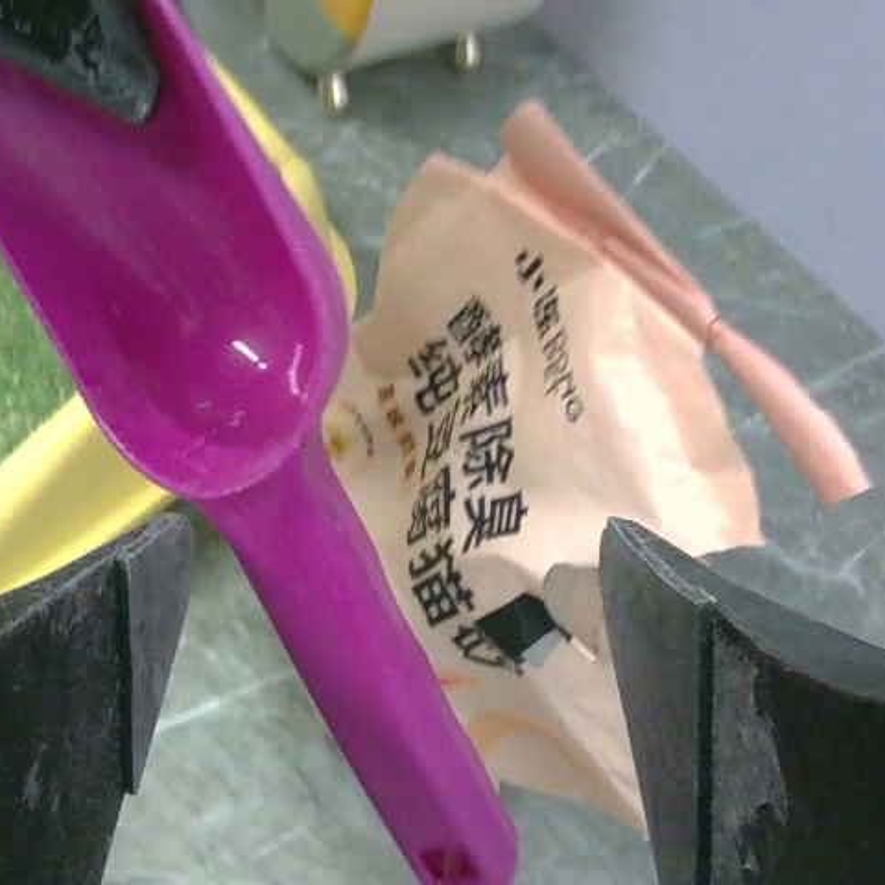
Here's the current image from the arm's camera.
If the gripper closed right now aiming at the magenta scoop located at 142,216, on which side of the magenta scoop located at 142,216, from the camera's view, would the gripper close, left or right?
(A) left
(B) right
B

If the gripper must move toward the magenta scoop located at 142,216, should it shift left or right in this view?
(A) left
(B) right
A

